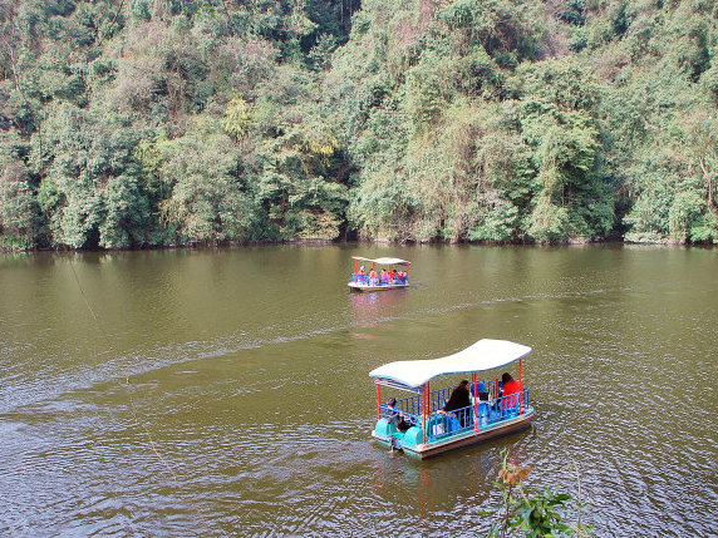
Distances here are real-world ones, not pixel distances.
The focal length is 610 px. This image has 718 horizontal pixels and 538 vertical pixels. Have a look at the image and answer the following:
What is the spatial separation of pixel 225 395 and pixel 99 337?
9.65 meters

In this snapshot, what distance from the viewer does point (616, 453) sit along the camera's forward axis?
1436 centimetres

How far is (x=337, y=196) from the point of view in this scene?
6695 cm

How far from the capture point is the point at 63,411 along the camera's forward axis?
1781cm

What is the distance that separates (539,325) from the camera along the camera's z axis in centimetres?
2643

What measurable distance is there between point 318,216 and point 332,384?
4920cm

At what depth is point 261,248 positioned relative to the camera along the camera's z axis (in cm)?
6049

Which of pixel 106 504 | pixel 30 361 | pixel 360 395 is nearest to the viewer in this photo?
pixel 106 504

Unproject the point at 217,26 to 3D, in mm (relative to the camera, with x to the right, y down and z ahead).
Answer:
(-16322, -28055, 71471)

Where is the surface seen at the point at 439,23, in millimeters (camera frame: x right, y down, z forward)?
(8621, -26153, 64725)

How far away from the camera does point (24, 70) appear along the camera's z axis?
67.0 metres

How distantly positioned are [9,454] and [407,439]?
9725 millimetres

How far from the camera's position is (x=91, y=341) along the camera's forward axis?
2512cm

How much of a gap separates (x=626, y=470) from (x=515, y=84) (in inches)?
2185

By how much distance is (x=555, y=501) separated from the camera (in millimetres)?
5855

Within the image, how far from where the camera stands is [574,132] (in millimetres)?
57033

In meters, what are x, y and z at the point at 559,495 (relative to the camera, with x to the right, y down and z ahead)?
(2.01, 2.28, 6.06)

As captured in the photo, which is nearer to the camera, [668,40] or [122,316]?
[122,316]

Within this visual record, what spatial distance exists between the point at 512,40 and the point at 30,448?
6471cm

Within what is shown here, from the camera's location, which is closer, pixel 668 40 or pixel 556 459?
pixel 556 459

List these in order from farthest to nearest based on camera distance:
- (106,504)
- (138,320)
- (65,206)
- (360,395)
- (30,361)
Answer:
1. (65,206)
2. (138,320)
3. (30,361)
4. (360,395)
5. (106,504)

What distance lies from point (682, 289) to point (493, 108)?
32.9 m
